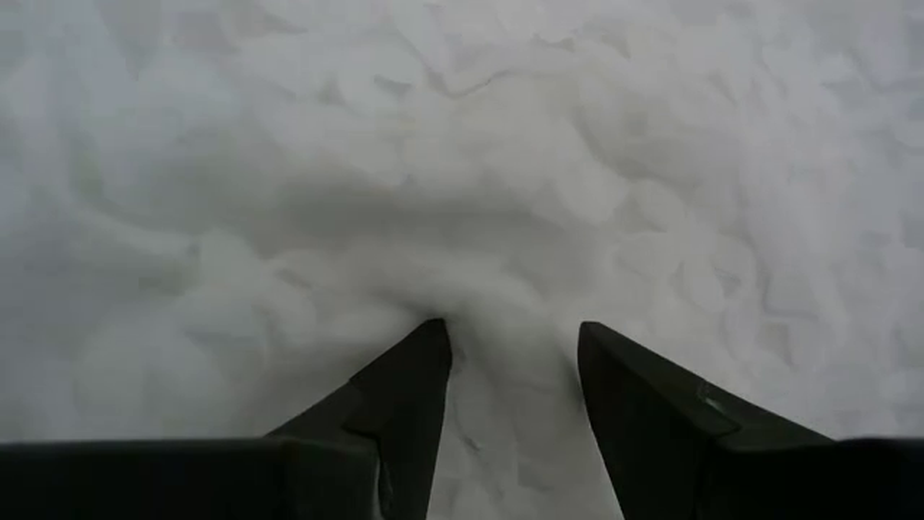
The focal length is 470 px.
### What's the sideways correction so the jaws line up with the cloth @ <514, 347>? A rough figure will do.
1 millimetre to the right

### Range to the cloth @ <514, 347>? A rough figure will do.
108 millimetres

